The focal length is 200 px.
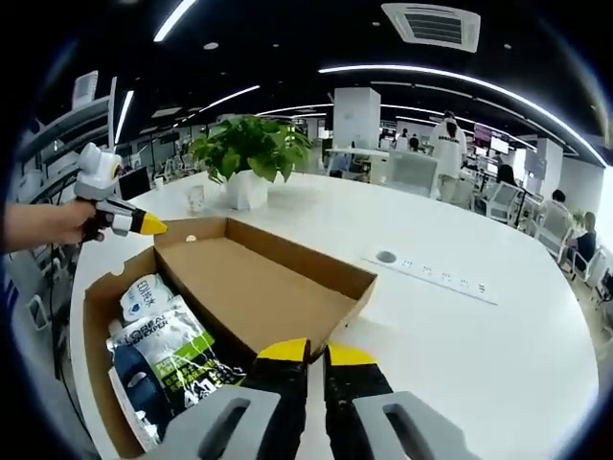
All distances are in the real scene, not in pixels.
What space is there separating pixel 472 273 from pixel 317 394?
380mm

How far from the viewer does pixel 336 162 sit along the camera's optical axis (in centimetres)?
389.5

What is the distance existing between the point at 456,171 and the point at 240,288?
274.2cm

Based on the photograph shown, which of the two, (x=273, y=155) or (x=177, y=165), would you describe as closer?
(x=273, y=155)

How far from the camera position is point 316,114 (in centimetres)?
520.9

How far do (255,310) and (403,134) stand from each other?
6.807 metres

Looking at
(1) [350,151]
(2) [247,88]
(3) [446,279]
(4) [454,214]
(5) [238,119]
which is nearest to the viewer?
(3) [446,279]

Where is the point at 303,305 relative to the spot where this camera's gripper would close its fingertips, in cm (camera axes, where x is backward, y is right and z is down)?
(-7.3, -2.3, 0.6)

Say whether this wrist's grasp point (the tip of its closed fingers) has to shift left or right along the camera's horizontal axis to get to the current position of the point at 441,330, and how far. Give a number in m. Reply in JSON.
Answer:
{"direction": "right", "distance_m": 0.166}

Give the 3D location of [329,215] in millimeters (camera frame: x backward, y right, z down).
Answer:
(-568, 39, -86)

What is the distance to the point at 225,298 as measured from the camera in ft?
0.592

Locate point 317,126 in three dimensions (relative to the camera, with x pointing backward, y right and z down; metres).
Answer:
(-5.385, 0.074, -3.639)

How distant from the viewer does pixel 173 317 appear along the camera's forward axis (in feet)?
0.549

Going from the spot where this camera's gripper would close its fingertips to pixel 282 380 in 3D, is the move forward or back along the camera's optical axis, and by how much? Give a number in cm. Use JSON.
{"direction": "back", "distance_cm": 6.2}

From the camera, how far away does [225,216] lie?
571mm

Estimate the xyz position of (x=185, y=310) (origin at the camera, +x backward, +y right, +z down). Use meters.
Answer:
(-0.181, -0.142, 0.070)

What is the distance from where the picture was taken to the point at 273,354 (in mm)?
88

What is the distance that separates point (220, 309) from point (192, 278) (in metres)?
0.067

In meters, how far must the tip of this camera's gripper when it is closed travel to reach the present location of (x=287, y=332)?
0.049

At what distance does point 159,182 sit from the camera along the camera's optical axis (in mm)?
1067

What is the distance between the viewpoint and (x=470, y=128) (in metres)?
3.926

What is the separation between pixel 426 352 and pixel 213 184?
1168 mm

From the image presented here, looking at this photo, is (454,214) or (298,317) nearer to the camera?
(298,317)

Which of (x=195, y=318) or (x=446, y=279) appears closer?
(x=195, y=318)

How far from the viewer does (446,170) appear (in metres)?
2.000

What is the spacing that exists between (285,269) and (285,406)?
0.224 m

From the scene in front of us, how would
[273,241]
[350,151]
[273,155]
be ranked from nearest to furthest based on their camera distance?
[273,241] < [273,155] < [350,151]
